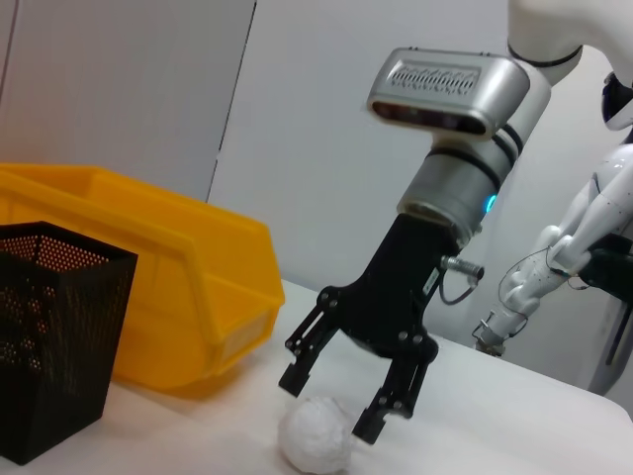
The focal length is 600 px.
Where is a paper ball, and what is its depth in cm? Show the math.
Location: (315, 429)
Opposite edges: (278, 436), (350, 436)
Apparent size = 350 − 278 = 72 px
True size ≈ 4.7 cm
Distance = focal length × true size ÷ apparent size = 600 × 4.7 ÷ 72 = 39.2 cm
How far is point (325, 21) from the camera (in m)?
0.820
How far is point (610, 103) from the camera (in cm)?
191.7
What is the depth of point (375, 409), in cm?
39.4
